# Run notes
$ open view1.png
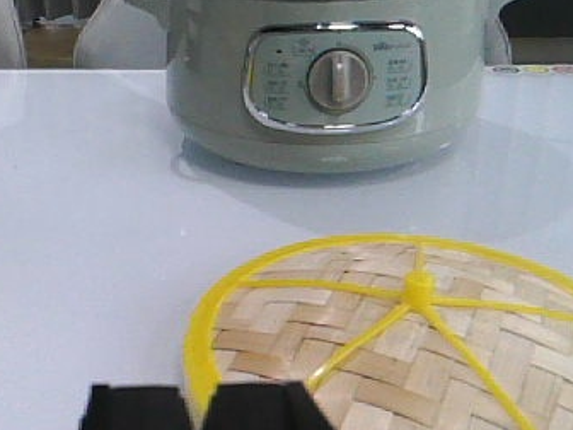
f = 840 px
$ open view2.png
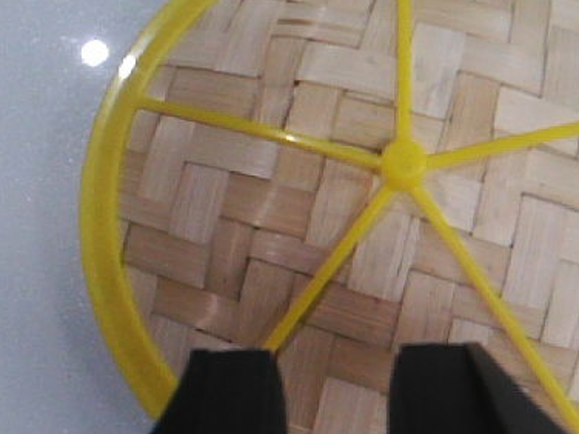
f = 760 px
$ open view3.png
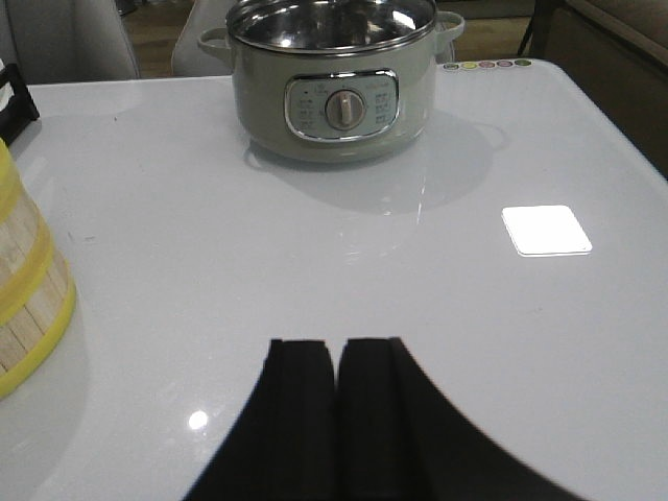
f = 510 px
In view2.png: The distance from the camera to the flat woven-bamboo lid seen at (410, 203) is 23.1 cm.
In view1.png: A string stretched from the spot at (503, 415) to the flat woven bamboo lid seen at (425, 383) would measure 3.2 cm.
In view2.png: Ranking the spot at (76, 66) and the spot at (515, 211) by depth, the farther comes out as the spot at (76, 66).
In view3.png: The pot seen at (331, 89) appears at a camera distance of 51.2 cm.
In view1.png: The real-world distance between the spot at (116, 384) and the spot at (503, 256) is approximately 22.4 cm.
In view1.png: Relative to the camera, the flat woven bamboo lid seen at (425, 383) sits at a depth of 35.9 cm.
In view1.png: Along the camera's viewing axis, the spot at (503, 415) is 35.0 cm out.
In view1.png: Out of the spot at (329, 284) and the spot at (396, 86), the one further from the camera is the spot at (396, 86).
